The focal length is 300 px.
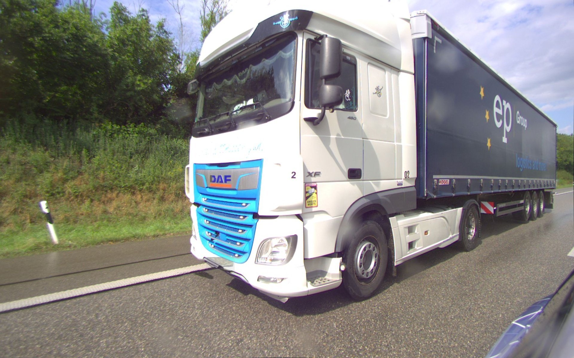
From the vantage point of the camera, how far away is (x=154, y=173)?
11.6 meters

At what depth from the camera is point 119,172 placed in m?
10.7

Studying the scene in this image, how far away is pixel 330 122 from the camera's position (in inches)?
127

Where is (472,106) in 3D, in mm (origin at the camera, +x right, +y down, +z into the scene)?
(3789, -1342, 5942)

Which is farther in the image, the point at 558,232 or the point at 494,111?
the point at 558,232

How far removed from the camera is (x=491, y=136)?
7184mm

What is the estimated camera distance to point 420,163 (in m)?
4.49

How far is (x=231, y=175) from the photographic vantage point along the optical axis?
13.1 ft

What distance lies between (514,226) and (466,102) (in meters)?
5.54

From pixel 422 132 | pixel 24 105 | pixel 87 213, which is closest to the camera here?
pixel 422 132

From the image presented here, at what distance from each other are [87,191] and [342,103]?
944 centimetres

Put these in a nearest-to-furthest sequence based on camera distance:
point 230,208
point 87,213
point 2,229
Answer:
point 230,208 < point 2,229 < point 87,213

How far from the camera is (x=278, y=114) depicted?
325 cm

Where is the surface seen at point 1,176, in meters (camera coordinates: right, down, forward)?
(-8.38, 0.03, 8.81)

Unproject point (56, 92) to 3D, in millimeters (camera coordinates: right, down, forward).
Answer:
(-9858, -3460, 12875)

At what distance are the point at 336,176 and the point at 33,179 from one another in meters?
10.4

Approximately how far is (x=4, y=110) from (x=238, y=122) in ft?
44.4

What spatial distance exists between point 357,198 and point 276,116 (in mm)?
1321

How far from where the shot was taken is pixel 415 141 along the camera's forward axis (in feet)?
14.4

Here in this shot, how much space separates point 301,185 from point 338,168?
1.84 ft

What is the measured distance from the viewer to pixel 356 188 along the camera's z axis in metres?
3.52

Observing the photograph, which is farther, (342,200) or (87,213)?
(87,213)

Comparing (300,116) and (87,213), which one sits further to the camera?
(87,213)
